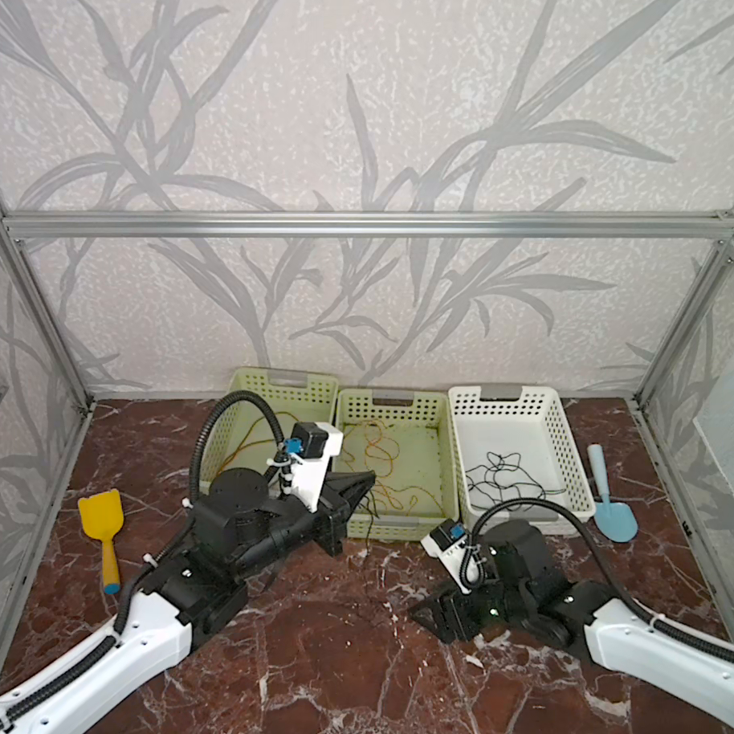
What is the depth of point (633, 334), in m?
1.177
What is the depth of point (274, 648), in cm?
89.9
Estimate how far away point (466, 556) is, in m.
0.757
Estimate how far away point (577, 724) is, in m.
0.832
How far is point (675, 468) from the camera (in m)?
1.178
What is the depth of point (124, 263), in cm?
103.8
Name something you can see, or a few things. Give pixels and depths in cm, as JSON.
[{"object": "yellow plastic scoop", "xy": [103, 513], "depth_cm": 104.2}]
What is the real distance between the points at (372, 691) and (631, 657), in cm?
40.0
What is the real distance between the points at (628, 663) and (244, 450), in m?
0.765
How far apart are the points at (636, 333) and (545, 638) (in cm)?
77.1
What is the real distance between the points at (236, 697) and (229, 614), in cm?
33.9
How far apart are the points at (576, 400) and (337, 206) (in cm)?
63.6
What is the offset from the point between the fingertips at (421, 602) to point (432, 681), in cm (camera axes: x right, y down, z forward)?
1.9, 12.0, 1.8
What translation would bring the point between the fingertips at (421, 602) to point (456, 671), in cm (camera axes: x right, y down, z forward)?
5.6, 11.0, 2.7
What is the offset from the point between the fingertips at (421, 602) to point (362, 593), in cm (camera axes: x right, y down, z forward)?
-8.0, 1.3, 10.5
